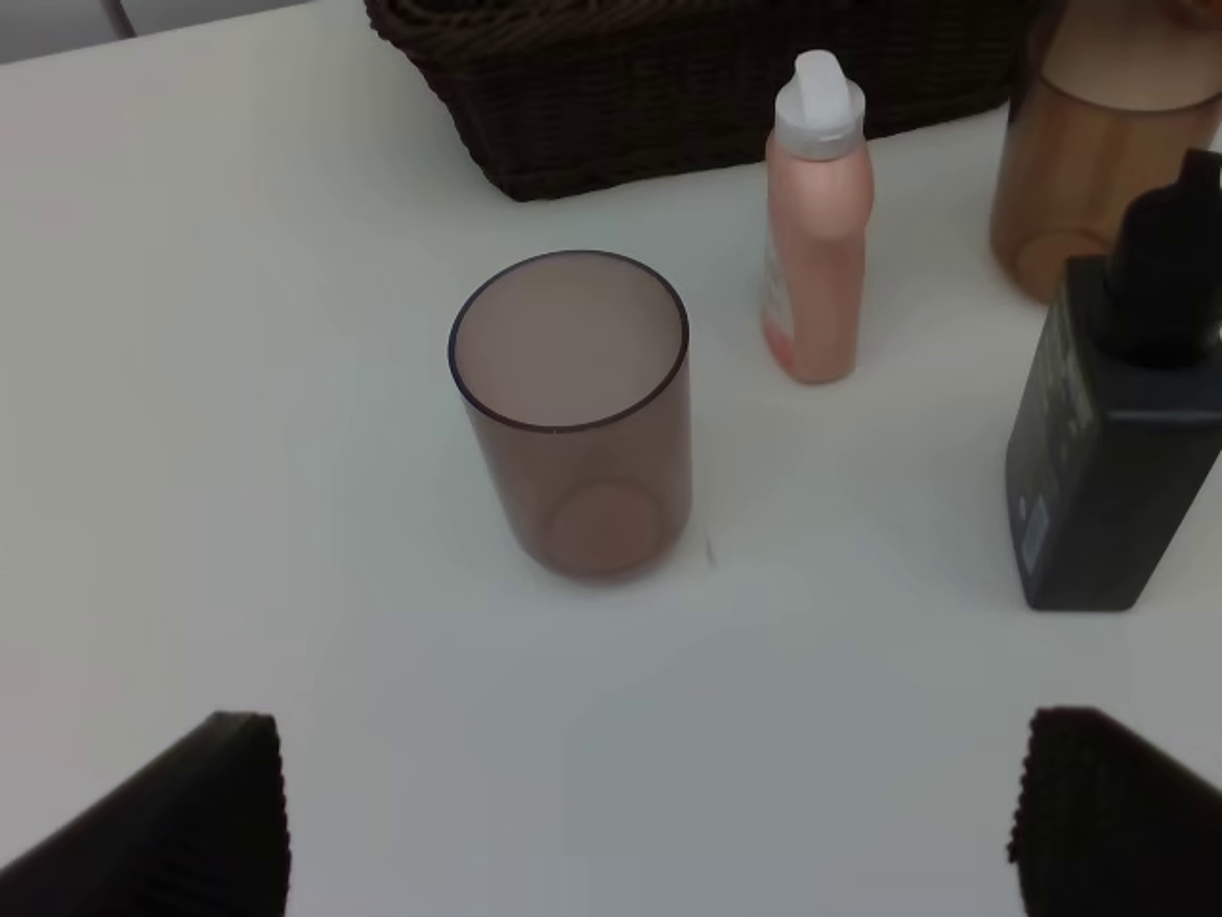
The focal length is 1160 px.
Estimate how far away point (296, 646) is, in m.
0.40
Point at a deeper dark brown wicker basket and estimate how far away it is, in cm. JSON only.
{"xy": [575, 96], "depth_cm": 46.7}
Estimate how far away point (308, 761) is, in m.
0.38
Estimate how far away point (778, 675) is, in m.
0.39
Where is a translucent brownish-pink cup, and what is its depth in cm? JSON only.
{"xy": [569, 342], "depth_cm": 38.2}
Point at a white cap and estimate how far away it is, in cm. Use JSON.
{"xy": [821, 106], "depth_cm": 36.4}
